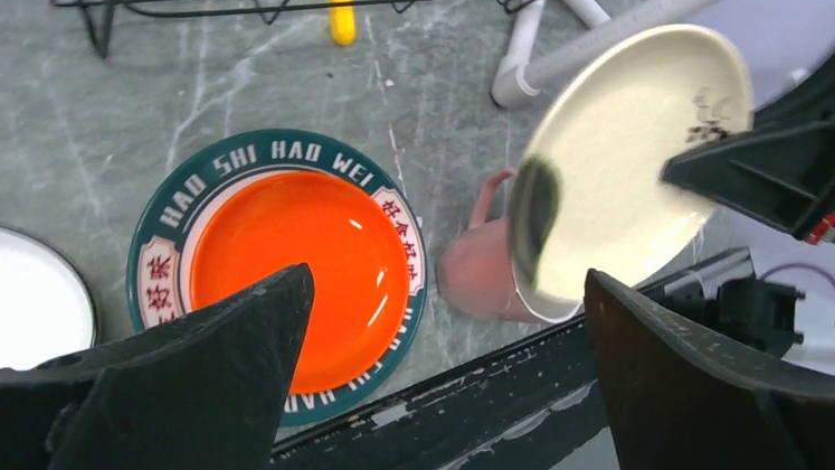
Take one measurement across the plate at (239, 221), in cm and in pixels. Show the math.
True size ≈ 19.9 cm
Opposite edges: (163, 185), (408, 345)
Apparent size = √((408 - 163)² + (345 - 185)²) = 293 px
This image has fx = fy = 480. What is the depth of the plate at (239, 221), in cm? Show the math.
Depth = focal length × true size / apparent size = 480 × 19.9 / 293 = 32.6 cm
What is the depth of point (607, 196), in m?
0.27
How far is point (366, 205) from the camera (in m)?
0.37
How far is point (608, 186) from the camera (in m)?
0.26
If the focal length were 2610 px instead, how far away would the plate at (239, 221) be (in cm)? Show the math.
Depth = focal length × true size / apparent size = 2610 × 19.9 / 293 = 177.3 cm
